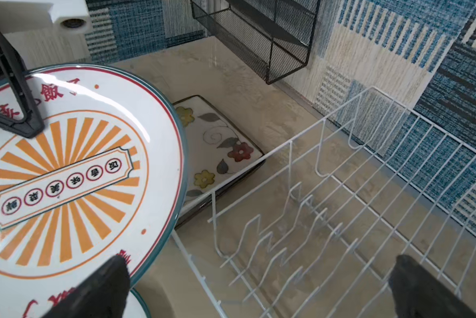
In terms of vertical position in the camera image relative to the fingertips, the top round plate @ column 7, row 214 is further up.
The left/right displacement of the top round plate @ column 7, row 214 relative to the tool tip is 18.6 centimetres left.
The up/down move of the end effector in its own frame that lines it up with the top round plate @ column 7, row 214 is 5.7 centimetres down.
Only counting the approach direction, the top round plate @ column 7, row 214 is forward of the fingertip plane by 8.4 centimetres.
